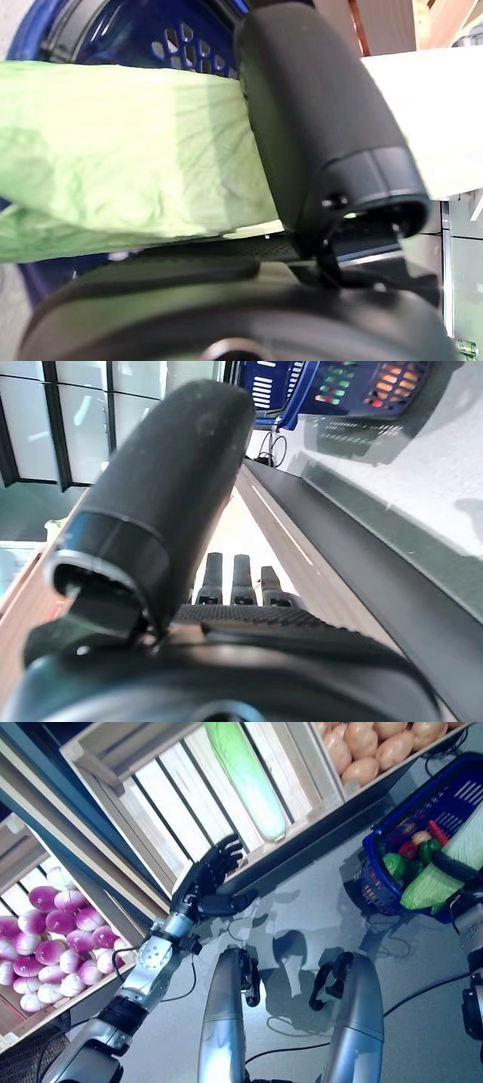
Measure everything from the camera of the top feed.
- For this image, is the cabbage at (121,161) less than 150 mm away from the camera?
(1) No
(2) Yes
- 2
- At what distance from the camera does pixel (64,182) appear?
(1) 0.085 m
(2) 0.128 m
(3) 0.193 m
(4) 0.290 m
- 1
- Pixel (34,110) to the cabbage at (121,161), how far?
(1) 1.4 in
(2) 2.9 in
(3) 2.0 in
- 1
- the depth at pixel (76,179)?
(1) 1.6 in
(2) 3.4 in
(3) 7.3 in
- 2
